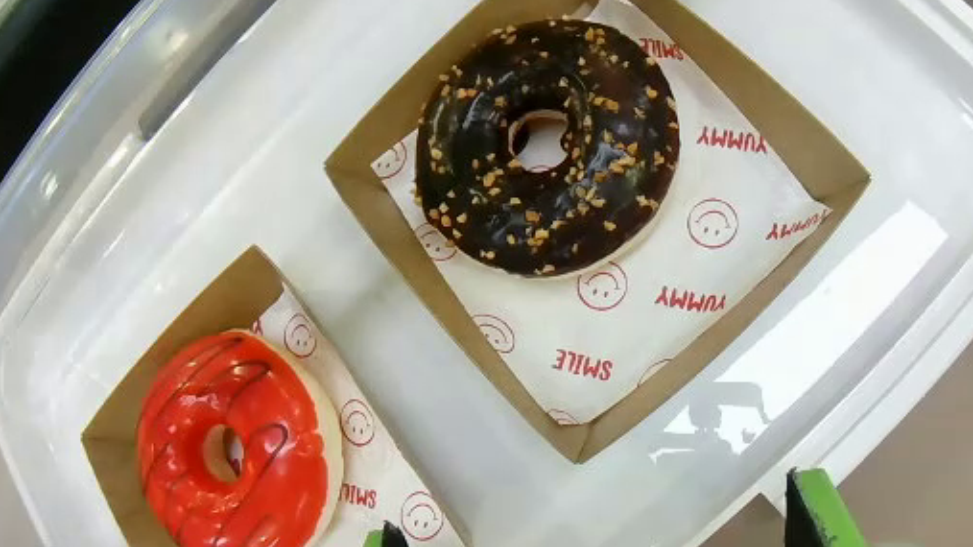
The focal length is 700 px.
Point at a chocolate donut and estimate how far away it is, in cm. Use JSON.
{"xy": [522, 221], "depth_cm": 22.7}
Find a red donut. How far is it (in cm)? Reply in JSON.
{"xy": [246, 519], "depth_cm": 23.8}
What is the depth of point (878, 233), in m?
0.226
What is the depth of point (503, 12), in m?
0.246
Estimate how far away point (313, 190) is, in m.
0.278
